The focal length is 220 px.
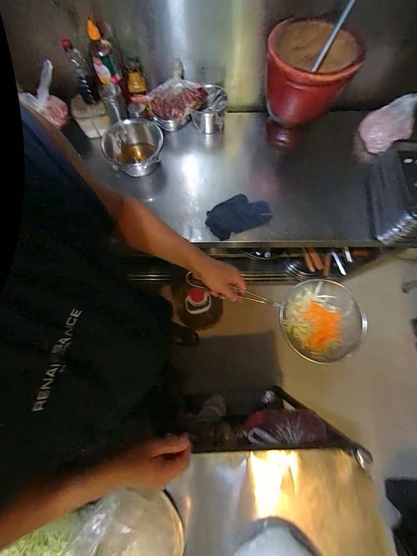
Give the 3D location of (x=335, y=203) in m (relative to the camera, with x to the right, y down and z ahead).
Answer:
(0.446, -0.261, 0.777)

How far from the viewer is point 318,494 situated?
565 mm

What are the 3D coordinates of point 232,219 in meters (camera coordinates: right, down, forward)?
(0.080, -0.201, 0.756)

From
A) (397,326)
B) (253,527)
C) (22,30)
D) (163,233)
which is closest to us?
(163,233)

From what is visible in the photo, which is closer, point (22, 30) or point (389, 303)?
point (22, 30)

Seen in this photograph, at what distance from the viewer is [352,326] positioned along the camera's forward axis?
1.744ft

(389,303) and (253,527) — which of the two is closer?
(253,527)

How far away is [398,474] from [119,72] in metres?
2.253

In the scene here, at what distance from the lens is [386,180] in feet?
2.378

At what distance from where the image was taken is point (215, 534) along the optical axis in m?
0.582

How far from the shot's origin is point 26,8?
2.036 ft

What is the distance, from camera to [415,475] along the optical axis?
1.174 meters

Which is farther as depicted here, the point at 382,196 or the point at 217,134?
the point at 217,134

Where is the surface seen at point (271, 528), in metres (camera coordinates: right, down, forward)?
(0.156, 0.618, 0.548)

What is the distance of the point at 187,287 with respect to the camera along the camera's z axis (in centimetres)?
125.6

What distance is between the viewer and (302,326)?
524 millimetres

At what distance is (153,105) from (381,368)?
1949mm

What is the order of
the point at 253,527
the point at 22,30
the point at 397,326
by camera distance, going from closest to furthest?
1. the point at 253,527
2. the point at 22,30
3. the point at 397,326

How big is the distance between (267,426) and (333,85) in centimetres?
107.5

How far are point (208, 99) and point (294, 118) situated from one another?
1.039 ft

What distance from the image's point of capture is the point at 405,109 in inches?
32.64

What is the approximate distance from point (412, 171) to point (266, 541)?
3.627 ft

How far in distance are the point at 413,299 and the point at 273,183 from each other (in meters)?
1.369
